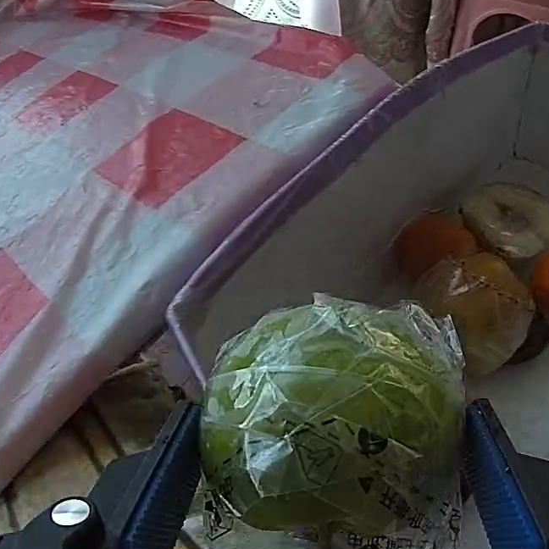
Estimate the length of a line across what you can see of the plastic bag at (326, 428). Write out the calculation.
True size ≈ 5.4 cm
Opposite edges: (201, 423), (462, 435)
Size in the image = √((462 − 201)² + (435 − 423)²) = 261 px
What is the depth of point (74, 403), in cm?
16.5
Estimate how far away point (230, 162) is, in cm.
22.4
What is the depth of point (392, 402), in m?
0.10
